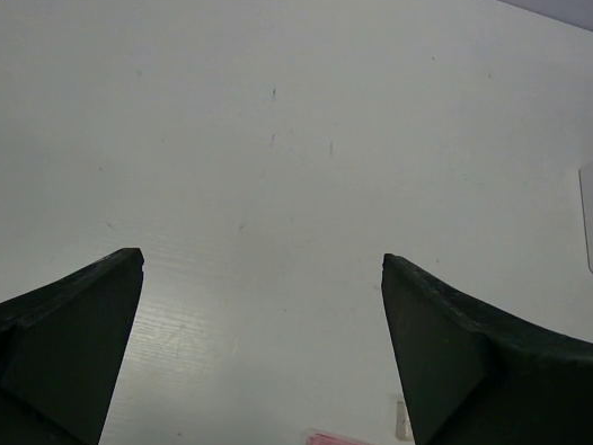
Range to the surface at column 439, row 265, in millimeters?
about 461 mm

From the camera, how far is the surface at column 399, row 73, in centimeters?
about 53.6 cm

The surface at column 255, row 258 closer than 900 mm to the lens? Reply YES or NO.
YES

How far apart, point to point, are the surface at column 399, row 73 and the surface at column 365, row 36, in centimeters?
about 6.3 cm

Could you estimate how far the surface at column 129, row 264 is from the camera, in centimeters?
about 13.6 cm

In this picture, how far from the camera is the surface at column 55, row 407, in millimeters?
about 92 mm

